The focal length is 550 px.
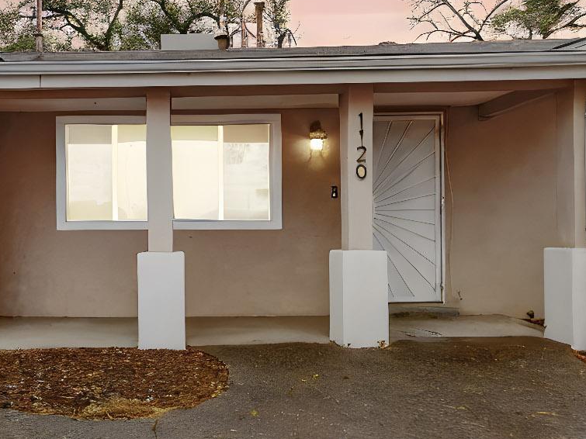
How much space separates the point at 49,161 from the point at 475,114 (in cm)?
517

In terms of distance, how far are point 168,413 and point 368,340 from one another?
2291 mm

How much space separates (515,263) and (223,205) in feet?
11.5

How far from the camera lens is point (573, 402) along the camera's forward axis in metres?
4.27

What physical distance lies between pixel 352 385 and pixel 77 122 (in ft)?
14.1

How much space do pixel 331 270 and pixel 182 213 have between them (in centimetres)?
213

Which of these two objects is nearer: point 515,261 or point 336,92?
point 336,92

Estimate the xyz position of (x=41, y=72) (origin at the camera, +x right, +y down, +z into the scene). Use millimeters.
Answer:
(-2279, -1320, 4629)

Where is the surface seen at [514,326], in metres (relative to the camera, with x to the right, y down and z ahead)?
(2.27, 1.15, 6.44)

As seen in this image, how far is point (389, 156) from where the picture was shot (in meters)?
7.16

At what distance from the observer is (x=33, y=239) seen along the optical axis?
6304 mm

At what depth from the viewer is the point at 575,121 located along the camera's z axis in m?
5.63

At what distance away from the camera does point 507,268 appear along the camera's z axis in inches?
278

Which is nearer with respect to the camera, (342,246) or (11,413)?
(11,413)

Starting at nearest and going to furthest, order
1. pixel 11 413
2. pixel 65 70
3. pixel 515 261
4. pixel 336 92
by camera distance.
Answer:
pixel 11 413 → pixel 65 70 → pixel 336 92 → pixel 515 261

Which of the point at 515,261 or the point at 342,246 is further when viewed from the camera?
the point at 515,261

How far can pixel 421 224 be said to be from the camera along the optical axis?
7191 mm

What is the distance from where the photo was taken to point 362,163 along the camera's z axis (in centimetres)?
546

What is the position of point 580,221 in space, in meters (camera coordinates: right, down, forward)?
(2.58, 0.01, 5.69)

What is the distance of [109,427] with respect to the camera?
11.1 ft

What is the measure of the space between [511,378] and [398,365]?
0.85m

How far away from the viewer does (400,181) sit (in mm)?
7157

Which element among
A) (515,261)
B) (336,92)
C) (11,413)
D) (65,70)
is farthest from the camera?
(515,261)
